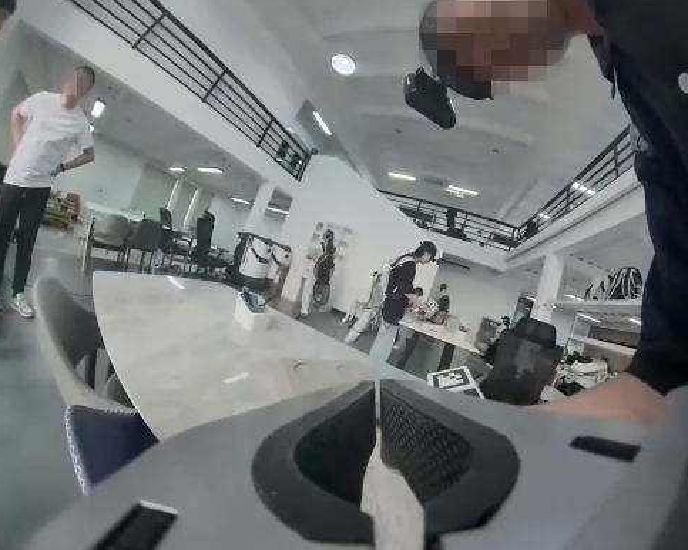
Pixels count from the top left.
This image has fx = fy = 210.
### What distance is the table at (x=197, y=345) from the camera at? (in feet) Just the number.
1.6

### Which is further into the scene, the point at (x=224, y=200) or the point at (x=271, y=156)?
point at (x=224, y=200)

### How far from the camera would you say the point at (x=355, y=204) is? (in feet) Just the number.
15.1

